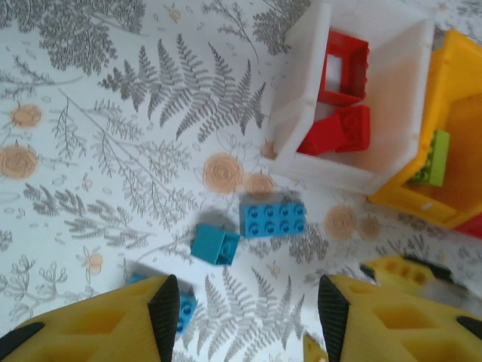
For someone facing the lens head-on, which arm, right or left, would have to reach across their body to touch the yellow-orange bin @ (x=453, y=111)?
Right.
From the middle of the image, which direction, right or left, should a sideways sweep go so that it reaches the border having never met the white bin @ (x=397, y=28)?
Left.
